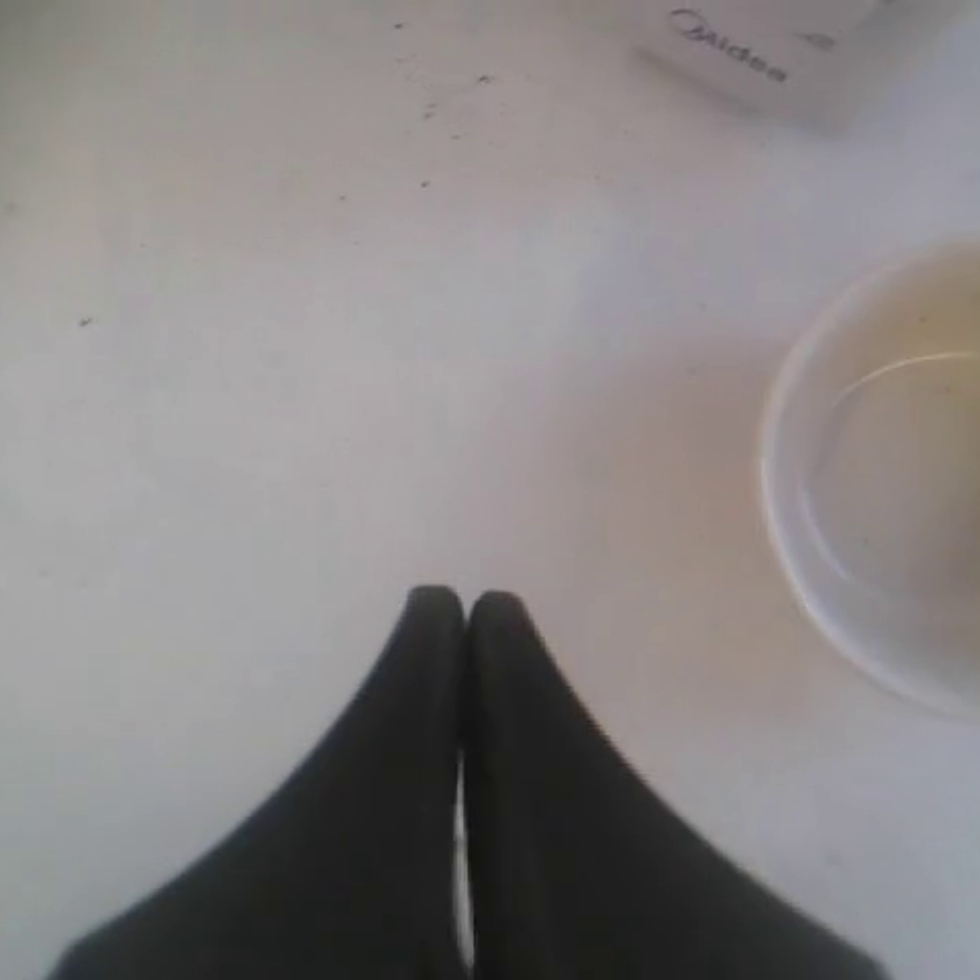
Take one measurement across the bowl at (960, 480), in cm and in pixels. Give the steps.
Actual span ≈ 12.5 cm
Edge pixels: (946, 246), (946, 709)
Span in the image = 709 − 246 = 463 px
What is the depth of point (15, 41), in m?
0.338
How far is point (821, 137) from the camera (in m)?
0.325
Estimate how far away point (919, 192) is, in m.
0.322
